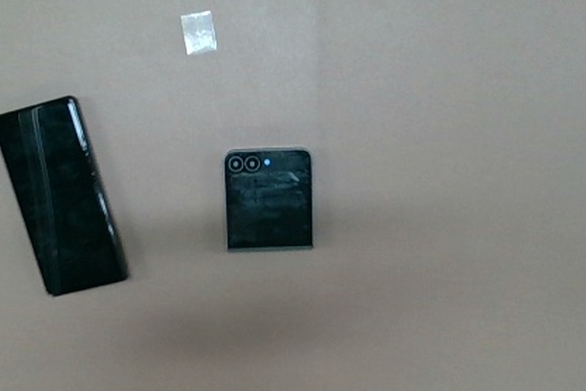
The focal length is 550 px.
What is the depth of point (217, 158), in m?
0.45
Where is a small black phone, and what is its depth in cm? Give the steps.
Location: (267, 182)
Endpoints: (267, 149), (269, 249)
Size in pixels = sqrt((269 - 267)^2 + (249 - 149)^2) = 100 px
True size: about 8.2 cm
Depth = focal length * true size / size in pixels = 550 * 8.2 / 100 = 45.1 cm
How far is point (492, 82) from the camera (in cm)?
42.9
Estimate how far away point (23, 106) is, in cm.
43.9
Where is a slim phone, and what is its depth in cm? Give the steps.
Location: (42, 139)
Endpoints: (32, 106), (88, 287)
Size in pixels = sqrt((88 - 32)^2 + (287 - 106)^2) = 189 px
True size: about 15.5 cm
Depth = focal length * true size / size in pixels = 550 * 15.5 / 189 = 45.1 cm
